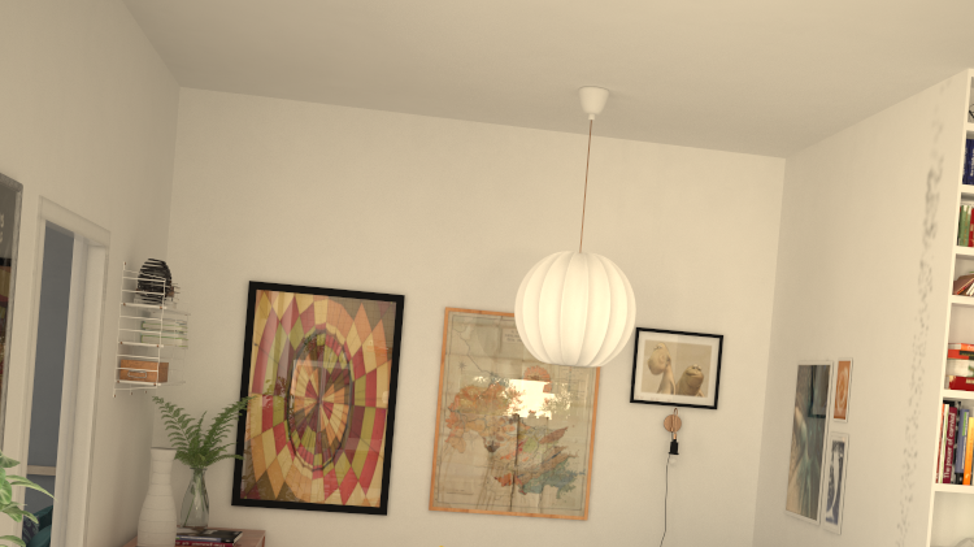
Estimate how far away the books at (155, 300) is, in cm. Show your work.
Endpoints: (135, 297), (179, 301)
Actual size ≈ 19.2 cm
Size in pixels = √((179 − 135)² + (301 − 297)²) = 44 px
Focal length ≈ 1150 px
Depth = focal length × actual size / size in pixels = 1150 × 19.2 / 44 = 501.8 cm
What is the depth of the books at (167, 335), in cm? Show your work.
Endpoints: (141, 339), (187, 335)
Actual size ≈ 21.4 cm
Size in pixels = √((187 − 141)² + (339 − 335)²) = 46 px
Depth = focal length × actual size / size in pixels = 1150 × 21.4 / 46 = 535.0 cm
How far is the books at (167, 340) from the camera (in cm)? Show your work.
Endpoints: (140, 339), (187, 343)
Actual size ≈ 21.8 cm
Size in pixels = √((187 − 140)² + (343 − 339)²) = 47 px
Depth = focal length × actual size / size in pixels = 1150 × 21.8 / 47 = 533.4 cm
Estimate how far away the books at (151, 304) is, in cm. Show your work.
Endpoints: (131, 304), (178, 304)
Actual size ≈ 20.6 cm
Size in pixels = 178 − 131 = 47 px
Depth = focal length × actual size / size in pixels = 1150 × 20.6 / 47 = 504.0 cm
